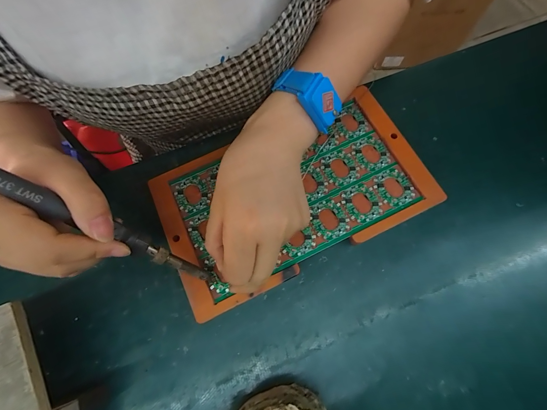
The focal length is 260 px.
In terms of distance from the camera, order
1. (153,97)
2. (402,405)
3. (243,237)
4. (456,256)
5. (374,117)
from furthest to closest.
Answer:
(374,117) > (456,256) > (402,405) > (153,97) > (243,237)

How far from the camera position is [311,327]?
22.0 centimetres

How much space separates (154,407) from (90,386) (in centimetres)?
5.6

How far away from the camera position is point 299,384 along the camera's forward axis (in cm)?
20.8

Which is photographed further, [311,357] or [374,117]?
[374,117]

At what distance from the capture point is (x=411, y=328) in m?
0.217

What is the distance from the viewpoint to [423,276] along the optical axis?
23.0 centimetres

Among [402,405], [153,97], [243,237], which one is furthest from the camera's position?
[402,405]

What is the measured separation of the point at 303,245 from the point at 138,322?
157 millimetres

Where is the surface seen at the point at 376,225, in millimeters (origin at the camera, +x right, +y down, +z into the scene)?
(91, 18, 231)

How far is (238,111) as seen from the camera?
0.218 meters

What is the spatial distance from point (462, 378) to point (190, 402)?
0.215 m

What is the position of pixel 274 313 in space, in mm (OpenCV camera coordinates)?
(0, 94, 226)

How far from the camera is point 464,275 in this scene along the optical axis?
229 millimetres

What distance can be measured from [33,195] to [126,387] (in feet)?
0.546

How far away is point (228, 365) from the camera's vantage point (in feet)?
0.704

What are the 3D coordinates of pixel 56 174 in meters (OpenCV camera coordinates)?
(-0.135, -0.019, 0.163)

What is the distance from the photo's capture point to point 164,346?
219mm

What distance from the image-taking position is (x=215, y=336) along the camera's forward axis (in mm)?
221

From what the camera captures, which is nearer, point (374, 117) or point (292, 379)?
point (292, 379)

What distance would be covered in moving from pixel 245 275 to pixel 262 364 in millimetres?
96

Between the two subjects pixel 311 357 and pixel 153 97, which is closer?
pixel 153 97

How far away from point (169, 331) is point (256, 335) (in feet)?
0.243
